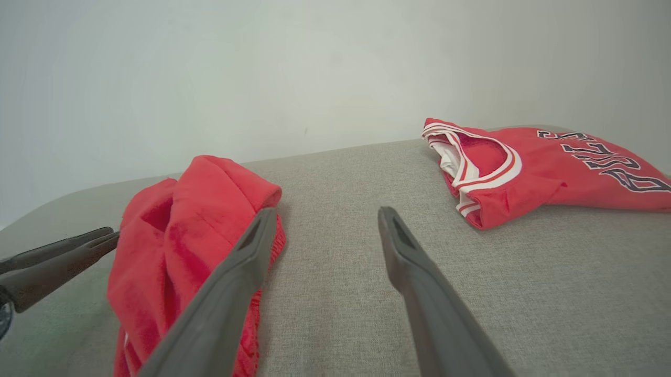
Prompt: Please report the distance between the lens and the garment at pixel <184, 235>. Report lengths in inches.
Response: 6.9 in

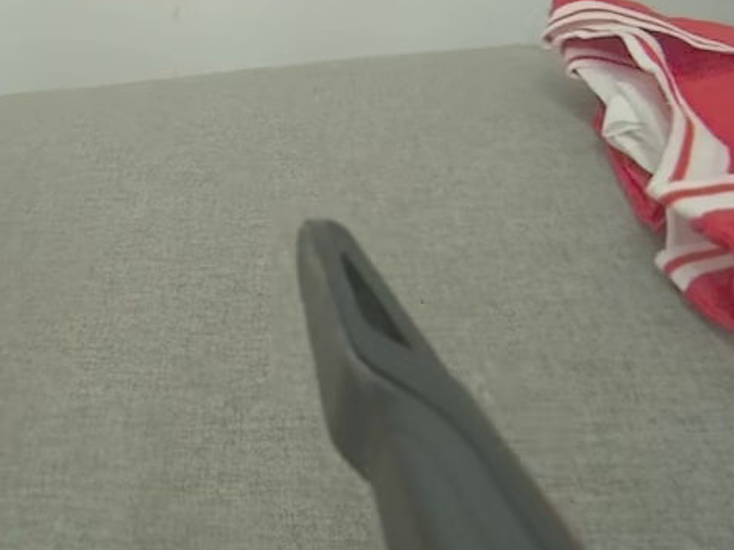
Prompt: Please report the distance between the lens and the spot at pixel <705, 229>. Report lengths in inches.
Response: 9.6 in

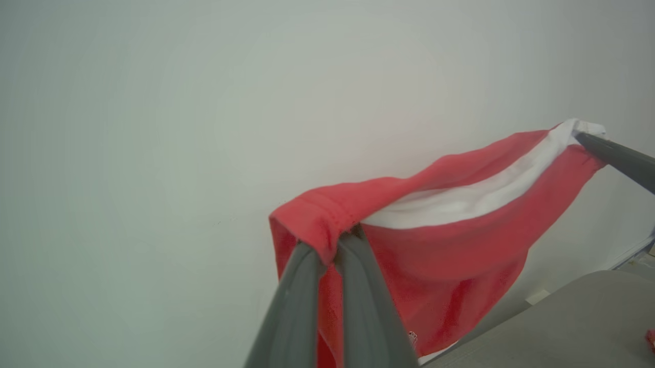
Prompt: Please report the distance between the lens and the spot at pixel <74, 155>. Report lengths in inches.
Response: 10.1 in

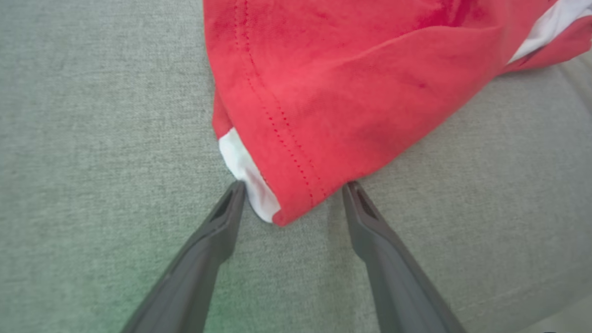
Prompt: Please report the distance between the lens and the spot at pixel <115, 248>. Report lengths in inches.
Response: 3.3 in

